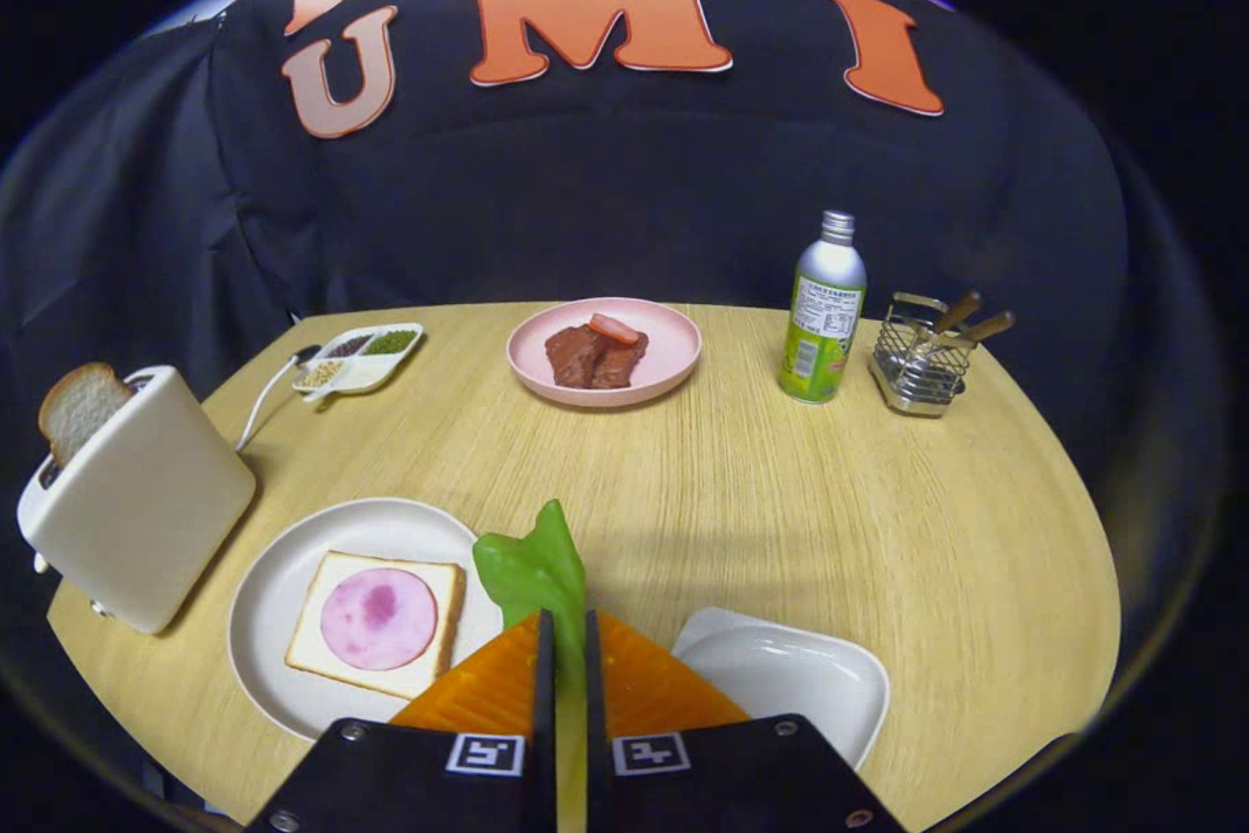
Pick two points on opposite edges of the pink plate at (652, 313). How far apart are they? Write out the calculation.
Actual size: about 20.1 cm
Edge pixels: (507, 352), (699, 352)
Size in pixels = 699 - 507 = 192 px
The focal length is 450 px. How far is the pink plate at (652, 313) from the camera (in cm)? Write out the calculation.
Depth = focal length * actual size / size in pixels = 450 * 20.1 / 192 = 47.1 cm
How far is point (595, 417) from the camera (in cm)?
39.8
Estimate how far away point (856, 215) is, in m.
0.454
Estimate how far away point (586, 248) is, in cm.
62.8
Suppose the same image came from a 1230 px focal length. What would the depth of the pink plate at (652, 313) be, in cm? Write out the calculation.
Depth = focal length * actual size / size in pixels = 1230 * 20.1 / 192 = 128.8 cm
